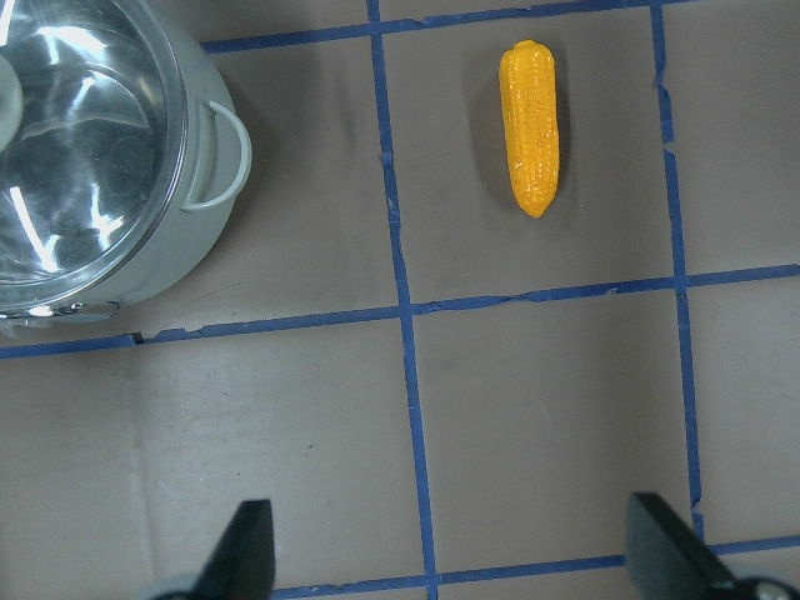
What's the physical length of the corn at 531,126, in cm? 14
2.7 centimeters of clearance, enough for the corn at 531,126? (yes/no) No.
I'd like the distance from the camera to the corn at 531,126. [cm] 46
